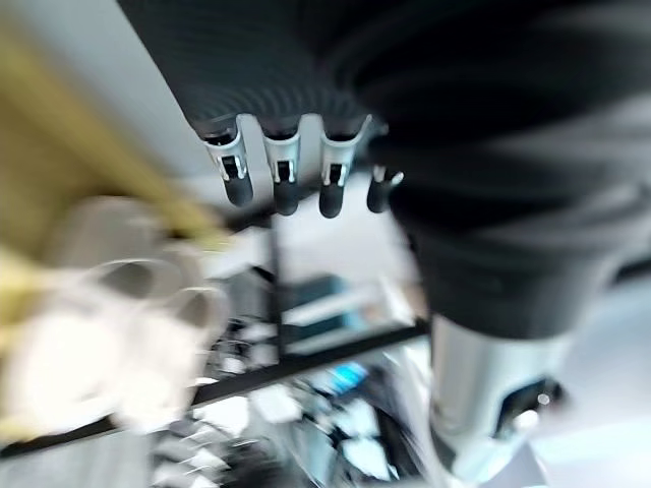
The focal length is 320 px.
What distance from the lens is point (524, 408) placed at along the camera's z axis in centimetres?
9.9

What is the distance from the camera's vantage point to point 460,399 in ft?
0.385

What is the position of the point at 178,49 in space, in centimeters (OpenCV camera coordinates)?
(-3.0, -4.1, 6.0)

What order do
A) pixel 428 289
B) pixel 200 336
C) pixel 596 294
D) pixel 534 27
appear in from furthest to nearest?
1. pixel 200 336
2. pixel 428 289
3. pixel 596 294
4. pixel 534 27

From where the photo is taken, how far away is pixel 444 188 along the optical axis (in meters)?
0.053

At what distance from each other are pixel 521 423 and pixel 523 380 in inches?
1.31

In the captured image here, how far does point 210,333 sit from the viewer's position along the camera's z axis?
394 millimetres

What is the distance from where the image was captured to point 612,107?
0.038m

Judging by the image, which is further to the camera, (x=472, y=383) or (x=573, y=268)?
(x=472, y=383)

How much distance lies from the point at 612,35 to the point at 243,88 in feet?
0.208

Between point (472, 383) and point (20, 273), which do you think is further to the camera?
point (20, 273)

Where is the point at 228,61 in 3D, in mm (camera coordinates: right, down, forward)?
(-20, -39, 61)

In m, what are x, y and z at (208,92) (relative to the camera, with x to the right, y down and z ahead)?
(-0.029, -0.040, 0.074)

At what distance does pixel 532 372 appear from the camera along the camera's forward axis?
8.5 centimetres

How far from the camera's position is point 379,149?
0.061m

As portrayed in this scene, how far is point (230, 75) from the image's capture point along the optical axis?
2.60 inches

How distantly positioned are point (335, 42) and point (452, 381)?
4.63 inches

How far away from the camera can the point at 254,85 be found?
0.068 m

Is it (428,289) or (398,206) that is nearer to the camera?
(398,206)

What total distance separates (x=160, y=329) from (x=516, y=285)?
349 millimetres

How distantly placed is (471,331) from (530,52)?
76mm

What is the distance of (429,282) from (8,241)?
357mm

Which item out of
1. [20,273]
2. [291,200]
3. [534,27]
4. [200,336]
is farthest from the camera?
[200,336]
